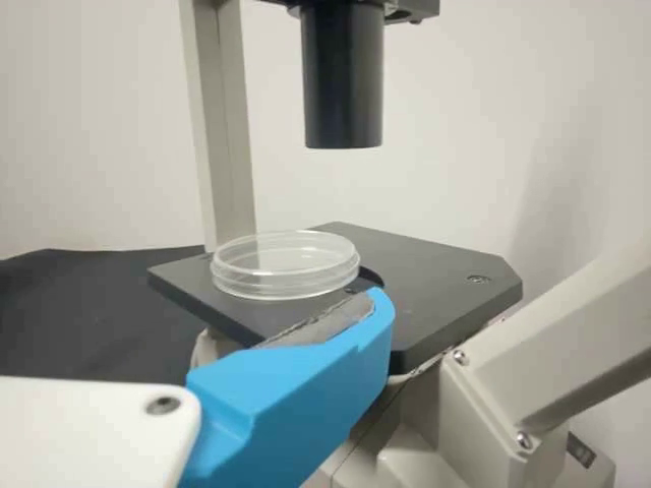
depth at point 132,354 (centimeters): 58
range to point 310,122 (centimeters): 25
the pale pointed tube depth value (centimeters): Pale pointed tube not visible
the dark condenser tube-point 161,207 closer to camera: dark condenser tube
